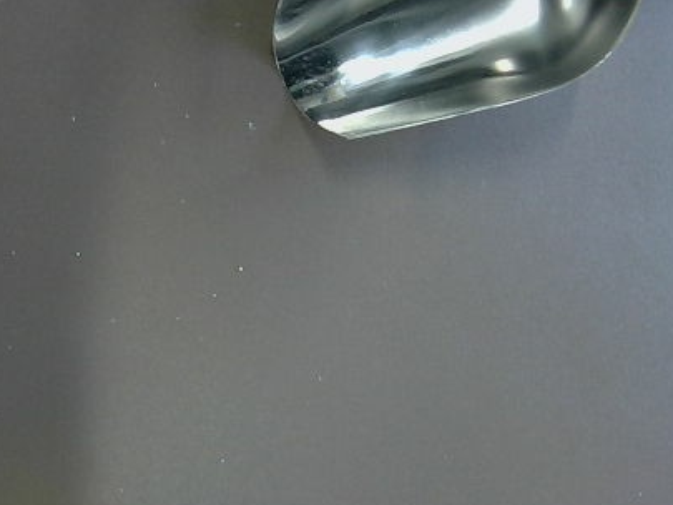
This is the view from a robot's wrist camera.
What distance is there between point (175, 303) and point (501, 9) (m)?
About 0.185 metres.

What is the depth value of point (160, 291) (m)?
About 0.336 metres.

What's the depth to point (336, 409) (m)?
About 0.355 metres.

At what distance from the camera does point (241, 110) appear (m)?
About 0.332 metres.

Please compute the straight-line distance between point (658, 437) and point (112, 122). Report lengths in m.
About 0.297 metres.

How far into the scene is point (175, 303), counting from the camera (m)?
About 0.337 metres.

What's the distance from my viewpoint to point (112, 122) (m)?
About 0.324 metres.

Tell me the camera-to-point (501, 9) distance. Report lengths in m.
About 0.313 metres.

